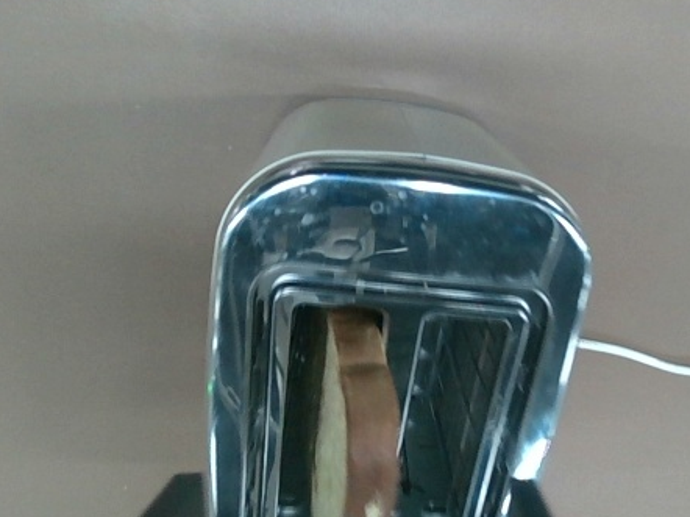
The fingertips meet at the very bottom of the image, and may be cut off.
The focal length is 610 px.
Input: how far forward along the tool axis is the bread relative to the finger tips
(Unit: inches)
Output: 1.6
